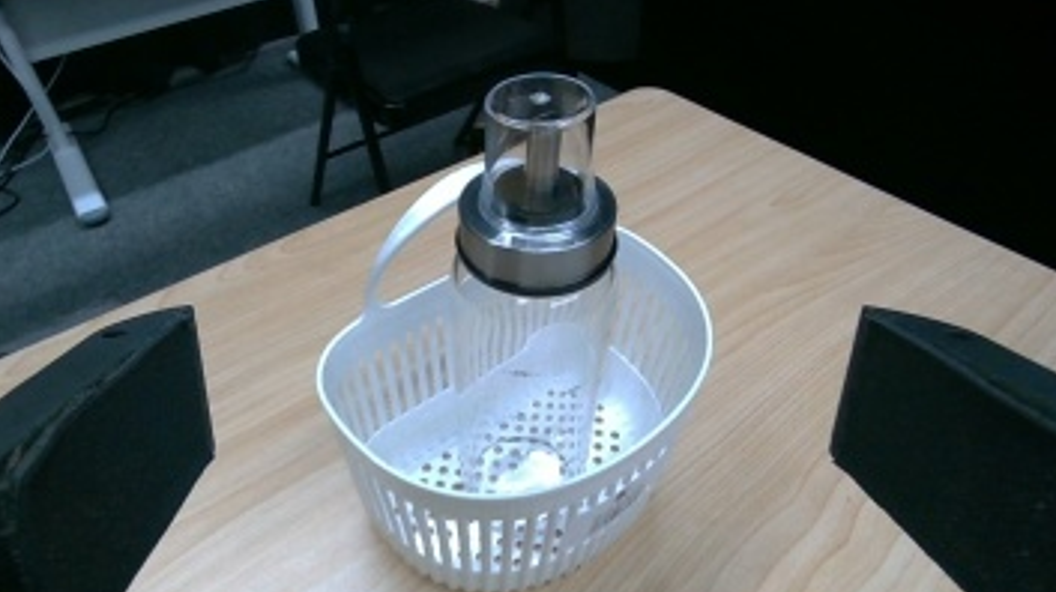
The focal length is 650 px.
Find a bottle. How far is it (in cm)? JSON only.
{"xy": [533, 273], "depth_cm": 19.4}
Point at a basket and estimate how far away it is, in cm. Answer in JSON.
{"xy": [492, 542], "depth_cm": 24.0}
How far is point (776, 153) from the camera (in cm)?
52.6
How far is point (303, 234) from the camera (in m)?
0.472
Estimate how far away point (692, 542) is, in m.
0.300
